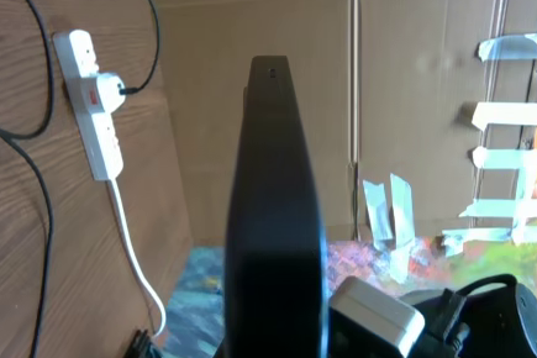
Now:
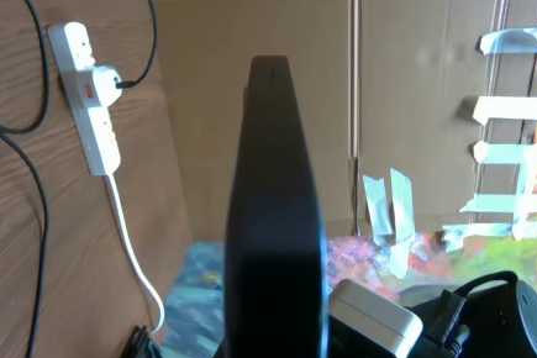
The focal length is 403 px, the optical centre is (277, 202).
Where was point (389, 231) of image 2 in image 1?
[389, 236]
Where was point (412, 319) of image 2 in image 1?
[415, 314]
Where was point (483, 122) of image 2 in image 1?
[482, 128]
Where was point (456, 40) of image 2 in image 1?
[454, 46]
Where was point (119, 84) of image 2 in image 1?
[122, 90]
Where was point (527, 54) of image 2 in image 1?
[525, 61]
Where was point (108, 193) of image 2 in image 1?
[110, 197]
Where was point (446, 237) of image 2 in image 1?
[446, 242]
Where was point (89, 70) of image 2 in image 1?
[93, 77]
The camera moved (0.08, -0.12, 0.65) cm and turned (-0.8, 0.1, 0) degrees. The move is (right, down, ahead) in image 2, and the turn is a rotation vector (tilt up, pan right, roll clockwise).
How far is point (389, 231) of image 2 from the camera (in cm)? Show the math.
Same point in image 1: (389, 236)
Lens distortion: small
With the camera's turn undone = (389, 236) rotated by (0.8, -0.1, 0) degrees = (388, 230)
Shift in x = 388 − 389 = -1 px, too small to triangulate
Depth by eye ≈ 106.3 cm
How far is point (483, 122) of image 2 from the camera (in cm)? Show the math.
Same point in image 1: (482, 128)
Lens distortion: small
With the camera's turn undone = (482, 128) rotated by (0.8, -0.1, 0) degrees = (482, 122)
Shift in x = 482 − 483 = -1 px, too small to triangulate
Depth by eye ≈ 93.4 cm
